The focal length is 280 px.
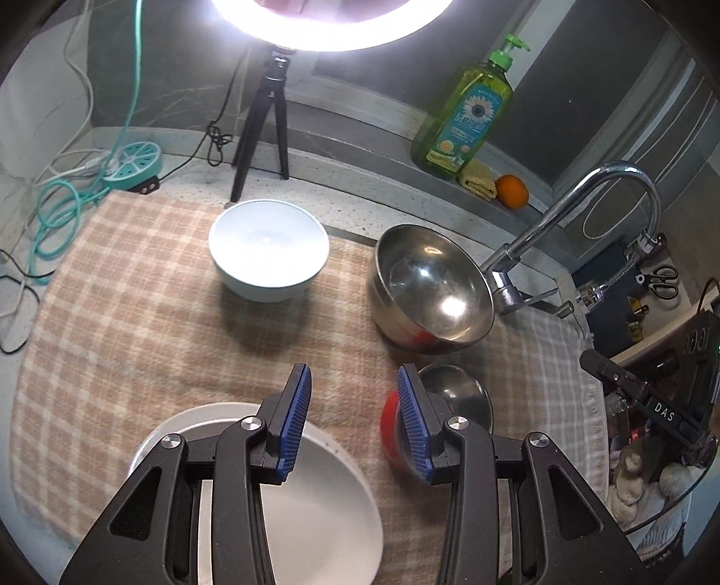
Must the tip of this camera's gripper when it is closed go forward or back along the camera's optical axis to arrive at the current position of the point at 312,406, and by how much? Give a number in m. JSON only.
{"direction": "forward", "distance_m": 0.099}

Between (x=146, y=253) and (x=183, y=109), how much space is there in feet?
0.898

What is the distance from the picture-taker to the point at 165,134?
1.080ft

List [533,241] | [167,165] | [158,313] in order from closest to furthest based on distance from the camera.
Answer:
[158,313] < [533,241] < [167,165]

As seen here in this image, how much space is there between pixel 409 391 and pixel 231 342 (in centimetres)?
19.1

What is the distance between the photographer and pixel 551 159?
0.496 metres

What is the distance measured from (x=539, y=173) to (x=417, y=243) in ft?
1.748

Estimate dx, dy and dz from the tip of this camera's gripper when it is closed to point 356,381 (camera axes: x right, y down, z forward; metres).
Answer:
(0.002, 0.044, 0.123)

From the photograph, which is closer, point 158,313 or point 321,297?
point 158,313

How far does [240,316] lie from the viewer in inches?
9.76

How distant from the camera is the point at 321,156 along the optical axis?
15.79 inches

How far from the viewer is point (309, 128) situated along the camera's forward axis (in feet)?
1.232

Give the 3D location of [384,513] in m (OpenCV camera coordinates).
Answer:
(0.027, 0.199, 0.198)

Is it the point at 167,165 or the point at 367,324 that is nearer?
the point at 367,324

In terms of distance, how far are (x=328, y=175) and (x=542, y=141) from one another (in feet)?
1.689

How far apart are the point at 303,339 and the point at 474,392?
173mm

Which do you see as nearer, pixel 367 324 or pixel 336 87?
pixel 367 324

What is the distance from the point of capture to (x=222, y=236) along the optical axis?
0.726 feet

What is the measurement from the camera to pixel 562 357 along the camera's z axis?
39.8 centimetres

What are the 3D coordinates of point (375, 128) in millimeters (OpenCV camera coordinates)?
(38, -316, 446)

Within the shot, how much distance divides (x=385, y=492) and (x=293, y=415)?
19.3cm

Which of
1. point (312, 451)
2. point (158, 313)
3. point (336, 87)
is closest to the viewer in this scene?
point (312, 451)

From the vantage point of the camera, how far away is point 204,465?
0.061 m

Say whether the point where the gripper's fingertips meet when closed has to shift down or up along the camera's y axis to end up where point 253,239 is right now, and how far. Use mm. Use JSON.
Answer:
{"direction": "up", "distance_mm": 89}

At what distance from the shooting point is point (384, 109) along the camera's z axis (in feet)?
1.397

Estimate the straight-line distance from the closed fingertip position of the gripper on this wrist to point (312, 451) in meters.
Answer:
0.087

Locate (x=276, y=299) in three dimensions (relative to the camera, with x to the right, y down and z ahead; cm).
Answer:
(-6.8, 0.1, 23.3)
